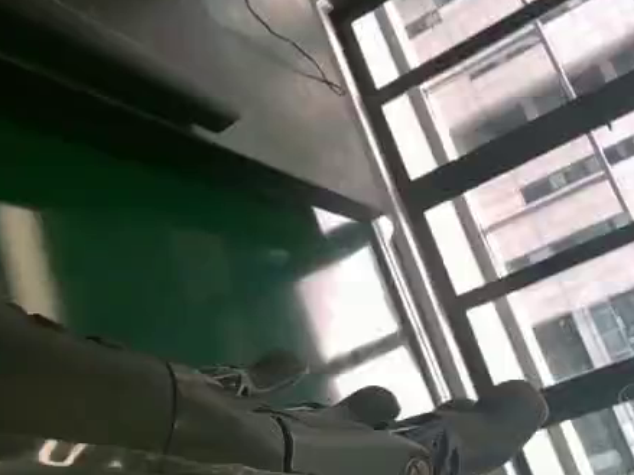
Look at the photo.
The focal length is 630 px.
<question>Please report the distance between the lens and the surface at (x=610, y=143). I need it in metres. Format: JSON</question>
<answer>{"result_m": 3.000}</answer>
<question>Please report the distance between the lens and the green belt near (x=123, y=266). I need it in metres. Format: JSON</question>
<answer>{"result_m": 0.485}</answer>
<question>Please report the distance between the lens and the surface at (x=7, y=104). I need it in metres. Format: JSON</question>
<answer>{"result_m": 0.448}</answer>
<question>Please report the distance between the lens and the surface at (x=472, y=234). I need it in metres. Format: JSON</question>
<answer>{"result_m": 3.312}</answer>
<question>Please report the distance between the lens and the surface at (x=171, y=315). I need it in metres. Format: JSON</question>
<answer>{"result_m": 0.508}</answer>
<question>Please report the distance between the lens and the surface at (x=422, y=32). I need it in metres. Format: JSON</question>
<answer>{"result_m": 3.635}</answer>
